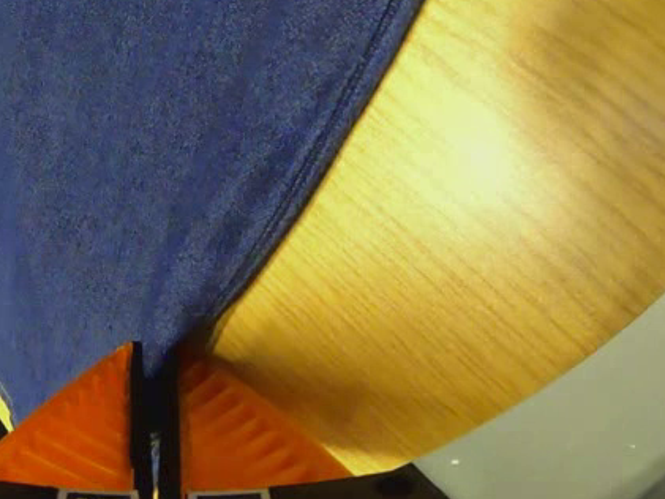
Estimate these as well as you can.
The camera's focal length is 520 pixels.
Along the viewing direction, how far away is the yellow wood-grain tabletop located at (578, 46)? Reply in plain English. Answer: Looks like 0.078 metres.
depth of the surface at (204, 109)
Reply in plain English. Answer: 0.120 metres, roughly.
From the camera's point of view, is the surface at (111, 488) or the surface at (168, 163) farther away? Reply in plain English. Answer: That's the surface at (168, 163).
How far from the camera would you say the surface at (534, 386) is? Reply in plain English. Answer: Estimated at 0.099 metres.
